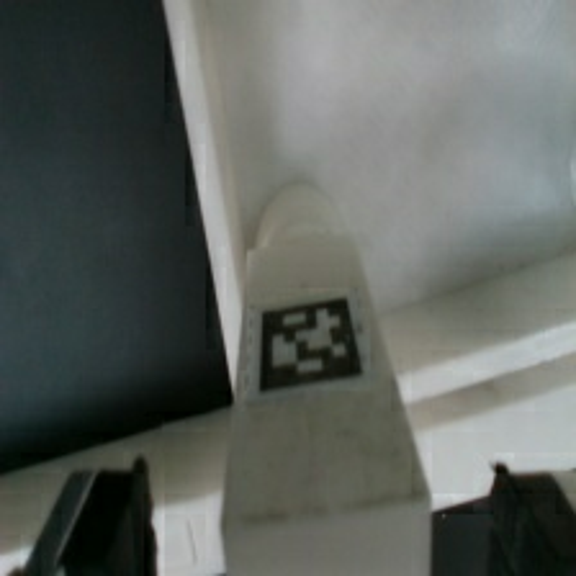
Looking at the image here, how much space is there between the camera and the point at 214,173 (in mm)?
113

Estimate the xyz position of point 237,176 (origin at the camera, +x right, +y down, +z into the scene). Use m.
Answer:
(-0.019, -0.021, 0.141)

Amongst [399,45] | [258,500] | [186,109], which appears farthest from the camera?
[399,45]

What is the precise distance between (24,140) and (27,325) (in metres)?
0.040

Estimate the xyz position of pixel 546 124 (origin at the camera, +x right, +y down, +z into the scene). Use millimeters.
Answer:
(89, -31, 143)

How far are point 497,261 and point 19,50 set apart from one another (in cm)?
17.0

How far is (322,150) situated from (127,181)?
6.8cm

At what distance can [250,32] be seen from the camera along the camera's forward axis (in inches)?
5.13

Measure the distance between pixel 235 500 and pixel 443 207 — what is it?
111mm

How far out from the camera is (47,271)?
147mm

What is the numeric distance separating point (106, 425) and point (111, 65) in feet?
0.259

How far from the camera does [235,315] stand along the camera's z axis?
0.122 m

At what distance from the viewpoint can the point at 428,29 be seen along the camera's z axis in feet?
0.437

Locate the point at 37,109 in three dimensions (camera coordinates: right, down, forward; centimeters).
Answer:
(-8.4, -3.2, 13.4)

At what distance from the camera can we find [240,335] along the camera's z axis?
0.301 feet

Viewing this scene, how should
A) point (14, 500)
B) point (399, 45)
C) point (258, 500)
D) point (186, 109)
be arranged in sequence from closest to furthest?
point (258, 500), point (186, 109), point (399, 45), point (14, 500)

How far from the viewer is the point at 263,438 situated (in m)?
0.071

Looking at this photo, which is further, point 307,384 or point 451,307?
point 451,307

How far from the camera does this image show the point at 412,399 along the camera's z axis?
0.444ft

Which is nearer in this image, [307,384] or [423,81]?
[307,384]

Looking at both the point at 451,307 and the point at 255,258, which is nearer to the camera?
the point at 255,258

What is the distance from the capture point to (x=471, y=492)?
14.3 cm

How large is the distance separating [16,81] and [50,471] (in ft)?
0.280
